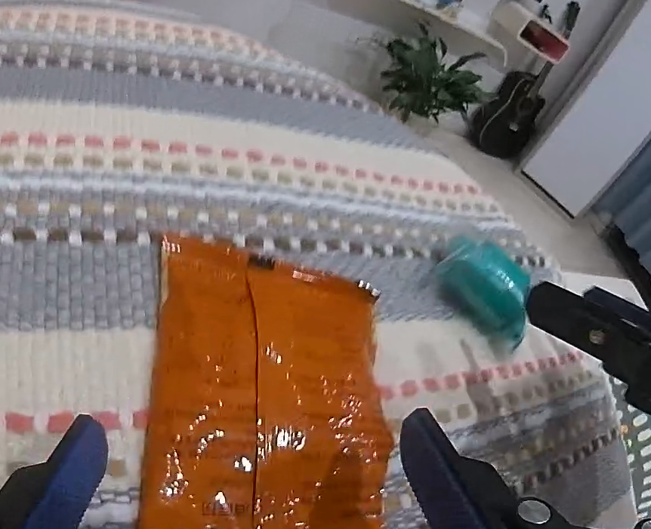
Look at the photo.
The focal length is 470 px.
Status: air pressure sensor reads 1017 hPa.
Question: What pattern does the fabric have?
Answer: It has woven stripes in grey and cream, with dashed rows of red, tan and brown.

Question: Distance to the teal packet seen at (482, 291) exceeds distance to the orange wrapper seen at (263, 412) by how much?
Answer: 3.3 in

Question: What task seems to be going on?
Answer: Picking up or sorting packets

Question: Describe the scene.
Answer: A shiny orange packet lies on a striped woven cloth between two dark gripper fingers, and another dark gripper at the right is at a small teal packet. In the background are a leafy green plant, a dark guitar against the wall and a white shelf.

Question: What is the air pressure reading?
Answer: 1017 hPa

Question: What distance separates the spot at (609, 52) from the spot at (623, 231)?
Answer: 42.2 in

Question: Let me check the distance from the orange wrapper seen at (263, 412) to the teal packet seen at (482, 291).
Answer: 5.1 in

